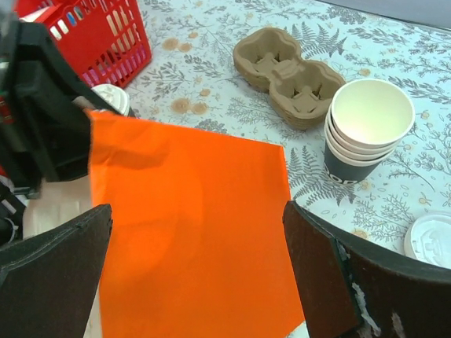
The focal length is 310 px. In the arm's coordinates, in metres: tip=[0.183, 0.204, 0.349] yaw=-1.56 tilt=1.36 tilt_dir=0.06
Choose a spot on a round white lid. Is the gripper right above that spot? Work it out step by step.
Round white lid: pixel (427, 241)
Spot straight below the gripper: (253, 292)
Error right in the image ≈ 0.232 m
Error up in the image ≈ 0.052 m
Image right, in the arm's axes = (cos(yaw), sin(yaw)) = (cos(-1.56), sin(-1.56)) = (0.011, -1.000)
Image up, in the arm's axes = (-sin(yaw), cos(yaw)) = (1.000, 0.011)
Move = error right × image right + error up × image up = 0.232 × (0.011, -1.000) + 0.052 × (1.000, 0.011) = (0.055, -0.231) m
Target = tip + move = (0.183, 0.204) + (0.055, -0.231) = (0.238, -0.027) m
Distance to move = √(0.055² + (-0.231)²) = 0.237 m
Lined up (within 0.02 m)? 0.237 ≥ 0.02, so no
